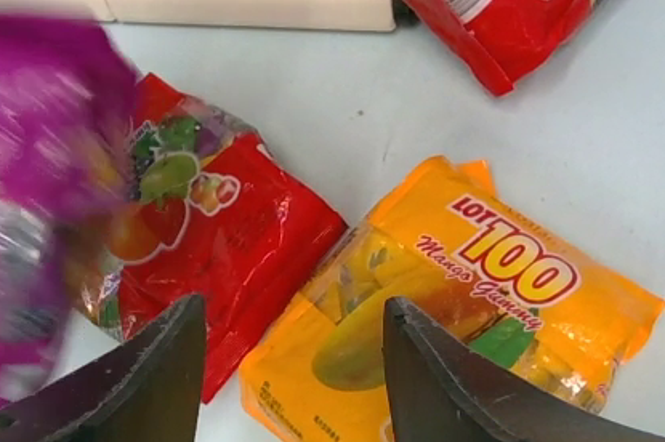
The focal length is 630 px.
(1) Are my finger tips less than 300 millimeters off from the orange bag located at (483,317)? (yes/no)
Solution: yes
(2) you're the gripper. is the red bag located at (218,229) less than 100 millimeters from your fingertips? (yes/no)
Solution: no
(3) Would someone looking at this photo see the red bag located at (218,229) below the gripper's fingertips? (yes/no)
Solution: no
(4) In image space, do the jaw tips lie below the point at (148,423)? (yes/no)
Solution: no
